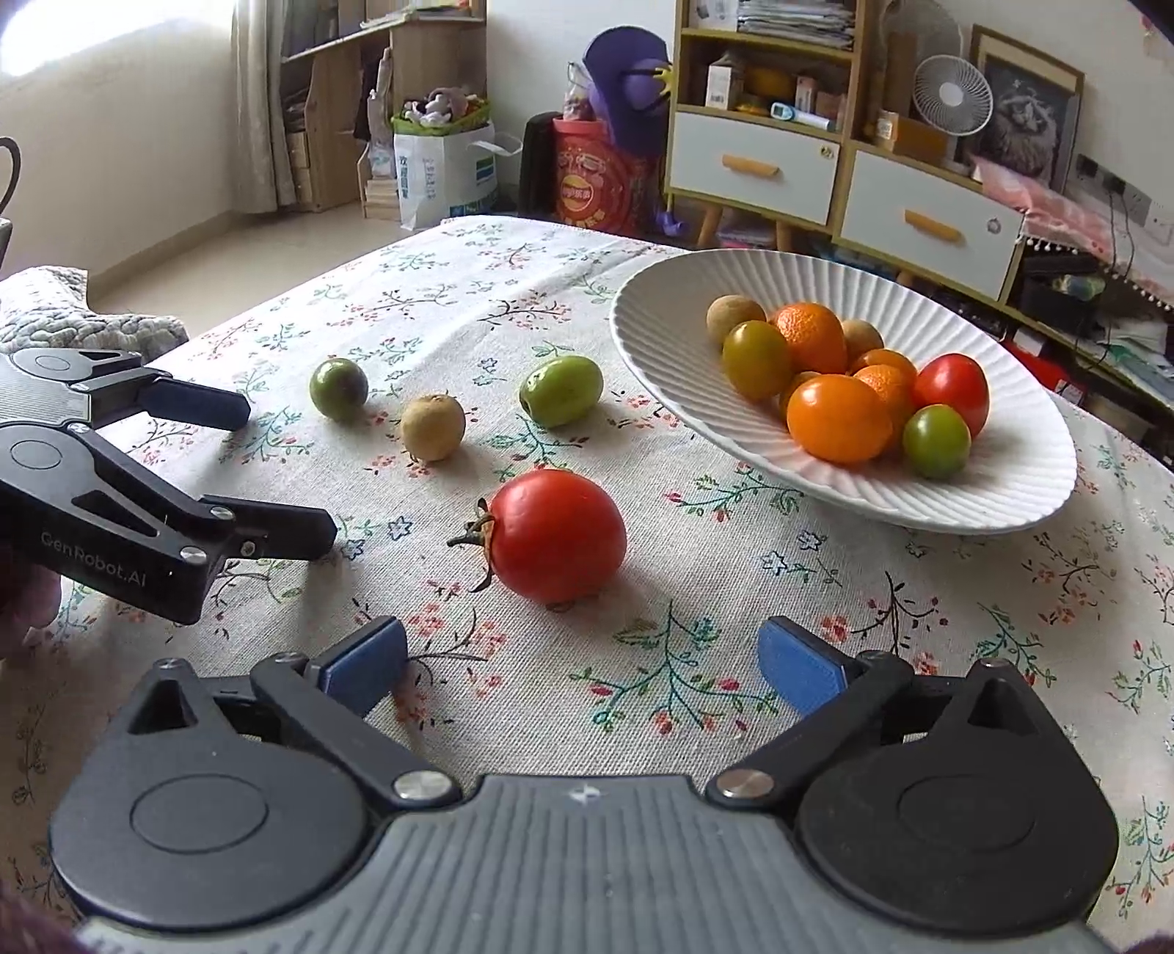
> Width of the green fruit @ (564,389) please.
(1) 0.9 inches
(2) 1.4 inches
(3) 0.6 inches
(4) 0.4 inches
(2) 1.4 inches
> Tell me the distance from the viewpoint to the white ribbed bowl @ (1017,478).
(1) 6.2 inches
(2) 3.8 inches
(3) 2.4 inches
(1) 6.2 inches
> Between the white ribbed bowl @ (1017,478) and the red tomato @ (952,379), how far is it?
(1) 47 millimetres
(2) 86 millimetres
(1) 47 millimetres
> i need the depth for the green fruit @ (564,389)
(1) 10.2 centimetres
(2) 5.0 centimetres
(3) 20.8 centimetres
(3) 20.8 centimetres
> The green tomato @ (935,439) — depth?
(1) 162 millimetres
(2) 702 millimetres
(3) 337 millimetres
(1) 162 millimetres
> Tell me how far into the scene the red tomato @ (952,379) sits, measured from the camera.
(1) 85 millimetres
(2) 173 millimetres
(2) 173 millimetres
